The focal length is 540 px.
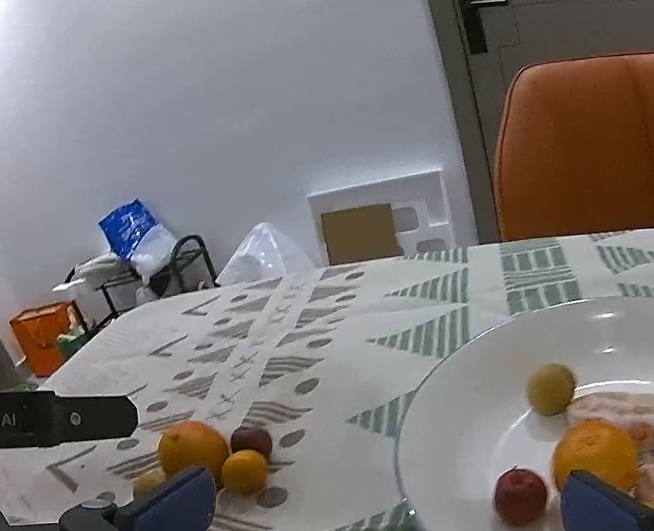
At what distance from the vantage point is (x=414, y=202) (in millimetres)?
1748

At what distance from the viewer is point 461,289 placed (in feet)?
1.405

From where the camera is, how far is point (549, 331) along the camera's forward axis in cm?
28.7

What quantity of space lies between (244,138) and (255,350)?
153.4 cm

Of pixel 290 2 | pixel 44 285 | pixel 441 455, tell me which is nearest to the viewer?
pixel 441 455

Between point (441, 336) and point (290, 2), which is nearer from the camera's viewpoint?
point (441, 336)

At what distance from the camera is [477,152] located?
5.381 ft

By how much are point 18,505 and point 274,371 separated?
22.3 cm

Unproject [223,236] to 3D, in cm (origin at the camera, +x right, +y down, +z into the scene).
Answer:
(-39.1, -11.4, 203.7)

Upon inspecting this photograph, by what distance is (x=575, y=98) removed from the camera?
66.1 centimetres

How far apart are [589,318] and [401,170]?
1499 millimetres

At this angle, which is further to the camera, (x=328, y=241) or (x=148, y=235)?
(x=148, y=235)

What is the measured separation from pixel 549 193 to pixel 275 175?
52.51 inches

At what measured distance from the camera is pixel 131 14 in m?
1.777

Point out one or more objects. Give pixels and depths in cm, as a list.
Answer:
- yellow-green fruit [552, 389]: 25.4 cm
- red fruit [520, 495]: 19.7 cm

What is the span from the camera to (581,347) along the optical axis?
0.909 feet

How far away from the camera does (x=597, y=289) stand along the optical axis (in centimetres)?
36.5

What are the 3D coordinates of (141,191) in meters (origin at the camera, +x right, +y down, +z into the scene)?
(-0.740, -0.307, 2.066)
